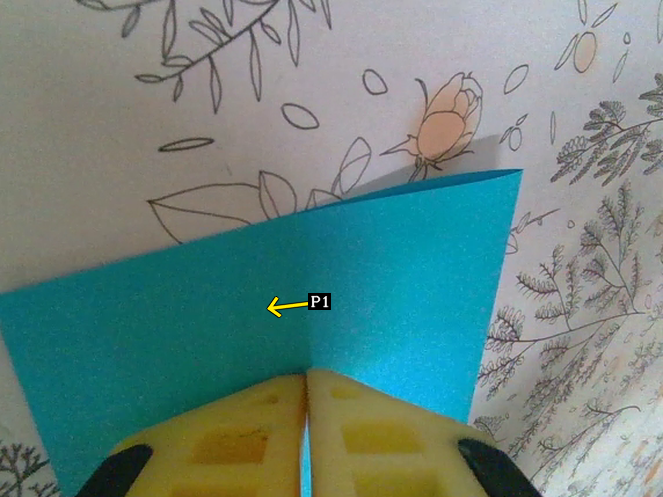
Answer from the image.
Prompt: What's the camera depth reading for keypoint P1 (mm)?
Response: The depth is 80mm.

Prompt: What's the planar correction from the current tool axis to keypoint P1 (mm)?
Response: Shift 7mm to the left and 24mm up.

